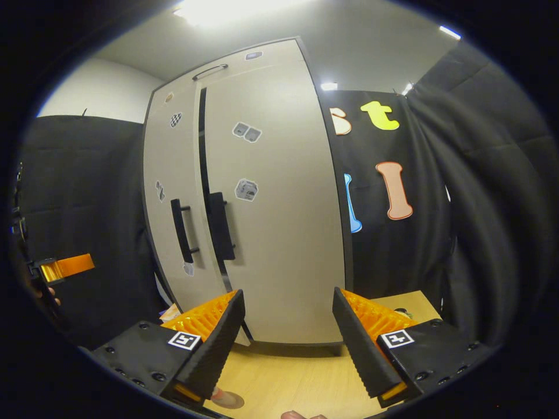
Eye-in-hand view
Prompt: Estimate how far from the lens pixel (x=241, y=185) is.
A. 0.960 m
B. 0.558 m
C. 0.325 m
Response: C. 0.325 m

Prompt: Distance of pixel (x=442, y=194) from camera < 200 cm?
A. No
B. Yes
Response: B. Yes

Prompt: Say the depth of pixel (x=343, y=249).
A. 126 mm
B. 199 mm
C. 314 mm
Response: C. 314 mm

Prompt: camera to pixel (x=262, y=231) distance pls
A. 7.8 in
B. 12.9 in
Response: B. 12.9 in

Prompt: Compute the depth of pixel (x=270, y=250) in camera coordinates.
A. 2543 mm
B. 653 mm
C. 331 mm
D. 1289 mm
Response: C. 331 mm

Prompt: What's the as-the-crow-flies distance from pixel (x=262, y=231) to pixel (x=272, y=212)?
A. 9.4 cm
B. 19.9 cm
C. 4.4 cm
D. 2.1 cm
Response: C. 4.4 cm

